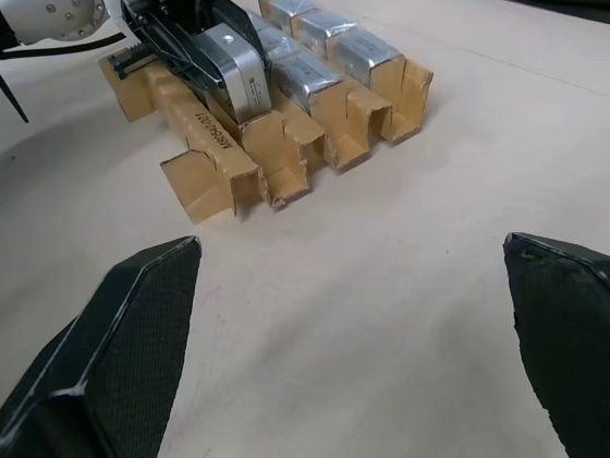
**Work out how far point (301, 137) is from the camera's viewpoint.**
Looks like 237 millimeters.

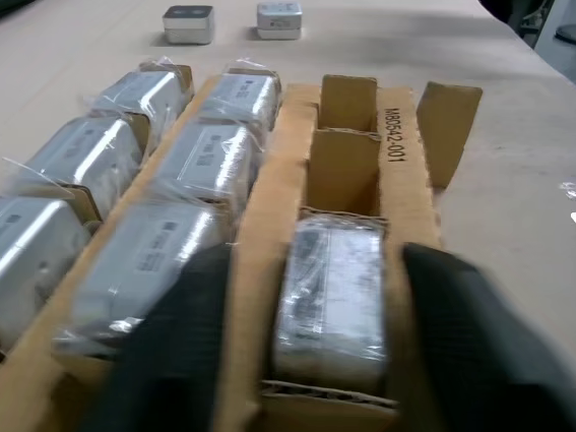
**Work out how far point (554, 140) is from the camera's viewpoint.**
Looks like 235 millimeters.

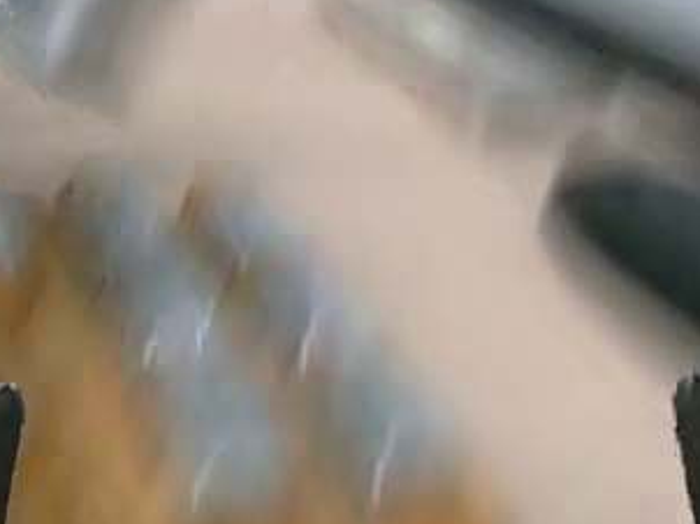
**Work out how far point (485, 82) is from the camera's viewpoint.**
Looks like 583 millimeters.

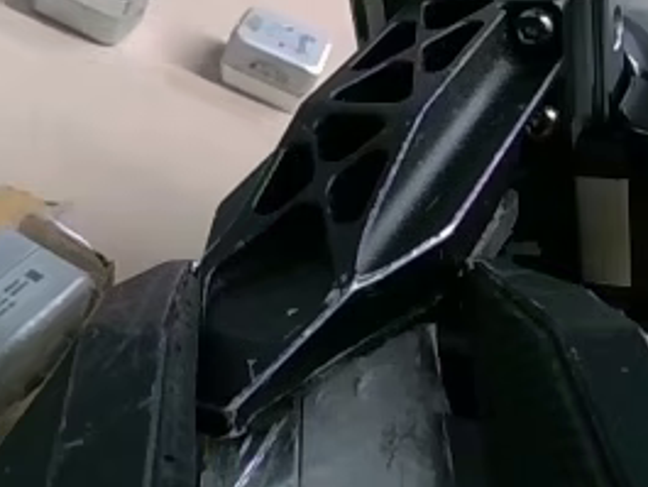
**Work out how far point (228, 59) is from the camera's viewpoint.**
Looks like 397 millimeters.

